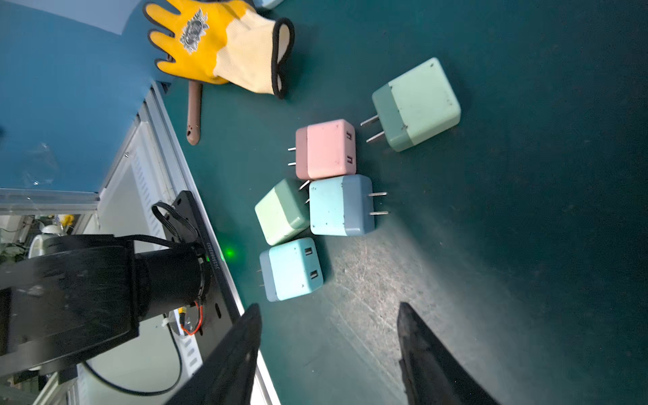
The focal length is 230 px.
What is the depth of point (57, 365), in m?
0.151
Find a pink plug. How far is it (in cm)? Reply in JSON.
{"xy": [326, 149], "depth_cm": 17.9}
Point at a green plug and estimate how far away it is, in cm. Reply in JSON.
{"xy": [417, 105], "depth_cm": 14.8}
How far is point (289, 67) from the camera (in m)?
0.238
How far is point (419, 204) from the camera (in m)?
0.165
